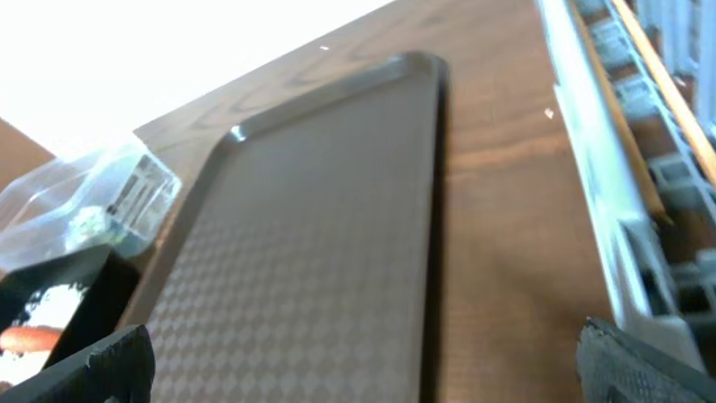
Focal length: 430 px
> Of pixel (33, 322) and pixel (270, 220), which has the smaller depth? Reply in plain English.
That's pixel (270, 220).
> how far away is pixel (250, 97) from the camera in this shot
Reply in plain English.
About 0.605 metres.
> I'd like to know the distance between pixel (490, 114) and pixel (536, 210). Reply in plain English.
The distance is about 0.102 metres.
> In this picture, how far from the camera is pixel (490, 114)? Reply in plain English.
About 0.325 metres.
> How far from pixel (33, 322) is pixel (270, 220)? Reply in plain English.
The distance is about 0.375 metres.
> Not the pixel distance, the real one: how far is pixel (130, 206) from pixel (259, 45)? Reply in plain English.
roughly 0.315 metres
